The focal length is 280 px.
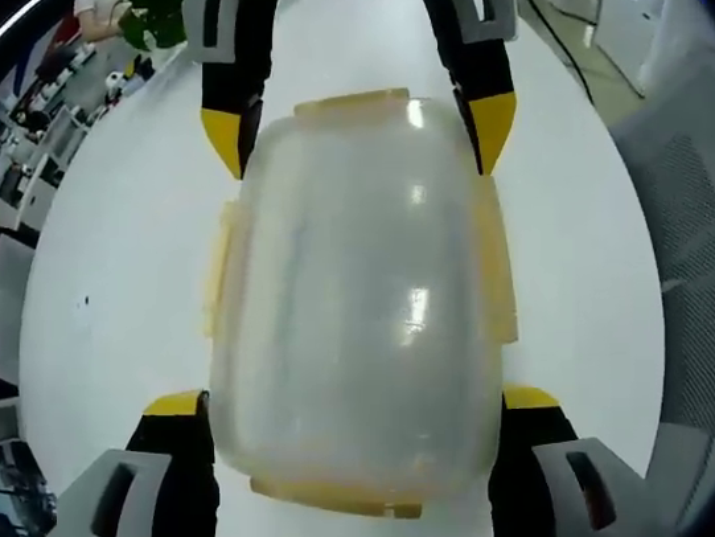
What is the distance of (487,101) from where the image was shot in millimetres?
86

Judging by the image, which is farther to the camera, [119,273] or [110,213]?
[110,213]

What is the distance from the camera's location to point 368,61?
0.810 ft

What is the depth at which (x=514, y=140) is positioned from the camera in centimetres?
18.1

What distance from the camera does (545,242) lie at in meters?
0.154

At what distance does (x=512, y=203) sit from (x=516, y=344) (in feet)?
0.304

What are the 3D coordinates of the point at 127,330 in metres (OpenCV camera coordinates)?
(-0.223, 0.062, 0.201)

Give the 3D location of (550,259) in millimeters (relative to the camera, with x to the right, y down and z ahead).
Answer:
(124, -5, 150)

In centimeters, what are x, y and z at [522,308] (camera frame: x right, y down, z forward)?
(9.9, 2.4, 14.5)

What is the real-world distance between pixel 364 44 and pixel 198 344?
36.4cm

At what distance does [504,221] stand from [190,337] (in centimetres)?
23.8

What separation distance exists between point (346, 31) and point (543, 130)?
29.3cm

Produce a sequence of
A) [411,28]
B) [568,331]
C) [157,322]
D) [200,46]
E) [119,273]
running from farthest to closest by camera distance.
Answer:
[411,28] > [119,273] > [157,322] > [568,331] > [200,46]

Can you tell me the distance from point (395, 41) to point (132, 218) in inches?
14.97

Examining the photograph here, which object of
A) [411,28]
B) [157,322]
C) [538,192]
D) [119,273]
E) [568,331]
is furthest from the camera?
[411,28]

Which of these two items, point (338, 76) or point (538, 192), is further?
point (338, 76)

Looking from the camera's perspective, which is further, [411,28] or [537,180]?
[411,28]

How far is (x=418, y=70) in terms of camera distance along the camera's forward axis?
0.744 ft

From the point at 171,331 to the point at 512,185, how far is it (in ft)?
0.930

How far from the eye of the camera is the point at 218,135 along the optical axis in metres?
0.106

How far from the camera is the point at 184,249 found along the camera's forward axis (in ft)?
0.694

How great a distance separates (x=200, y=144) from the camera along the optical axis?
25.7cm

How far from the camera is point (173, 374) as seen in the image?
0.176 meters
